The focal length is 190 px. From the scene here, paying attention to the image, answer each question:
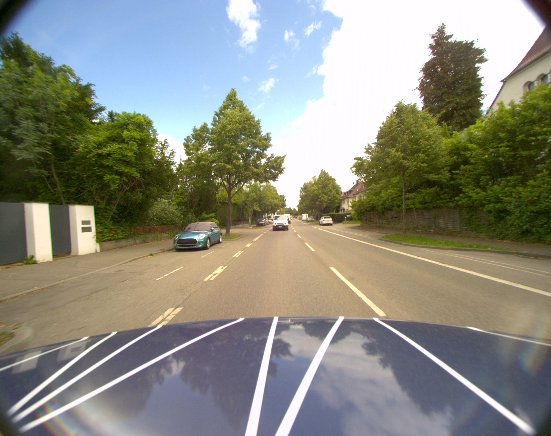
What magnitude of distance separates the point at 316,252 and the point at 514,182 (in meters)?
9.21

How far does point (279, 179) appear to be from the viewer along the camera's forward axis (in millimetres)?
16343

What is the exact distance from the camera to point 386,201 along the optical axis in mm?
18123

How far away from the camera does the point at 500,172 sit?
9.52 m

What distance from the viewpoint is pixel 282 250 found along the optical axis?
399 inches

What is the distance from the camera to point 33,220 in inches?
265

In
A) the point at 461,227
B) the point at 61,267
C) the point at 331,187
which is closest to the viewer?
the point at 61,267

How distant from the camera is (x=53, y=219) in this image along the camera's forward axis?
7.51 m

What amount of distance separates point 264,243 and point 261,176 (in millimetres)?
7090

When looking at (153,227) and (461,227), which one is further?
(153,227)

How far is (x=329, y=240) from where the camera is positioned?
43.3ft

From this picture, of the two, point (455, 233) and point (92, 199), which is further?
point (455, 233)

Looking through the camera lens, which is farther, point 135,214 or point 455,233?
point 455,233

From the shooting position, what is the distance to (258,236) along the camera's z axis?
18145 mm

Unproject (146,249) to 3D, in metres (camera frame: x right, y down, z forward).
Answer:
(-7.20, 1.61, 10.73)

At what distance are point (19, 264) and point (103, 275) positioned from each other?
3142 mm

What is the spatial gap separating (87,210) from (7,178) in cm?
311

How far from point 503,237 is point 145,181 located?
57.8 ft

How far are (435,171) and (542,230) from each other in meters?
4.96

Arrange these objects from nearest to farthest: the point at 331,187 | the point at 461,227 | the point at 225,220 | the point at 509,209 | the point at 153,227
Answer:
the point at 509,209 < the point at 461,227 < the point at 153,227 < the point at 225,220 < the point at 331,187

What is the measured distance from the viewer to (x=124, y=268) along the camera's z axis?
701cm

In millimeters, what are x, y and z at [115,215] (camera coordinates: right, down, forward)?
(-8560, -233, 10315)

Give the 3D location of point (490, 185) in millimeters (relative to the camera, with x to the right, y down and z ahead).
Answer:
(10612, -1712, 9615)
